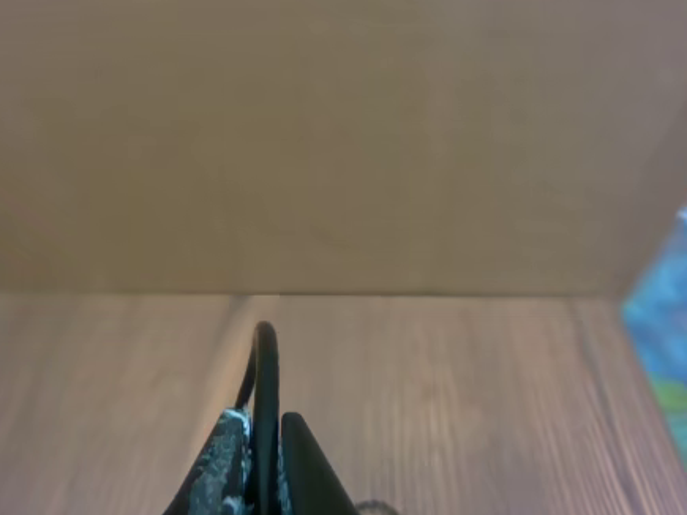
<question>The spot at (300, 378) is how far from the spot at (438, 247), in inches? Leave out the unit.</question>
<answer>7.5</answer>
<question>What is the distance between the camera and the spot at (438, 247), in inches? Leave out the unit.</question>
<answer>20.6</answer>
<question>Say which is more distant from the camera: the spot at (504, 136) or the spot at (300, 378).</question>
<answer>spot at (300, 378)</answer>
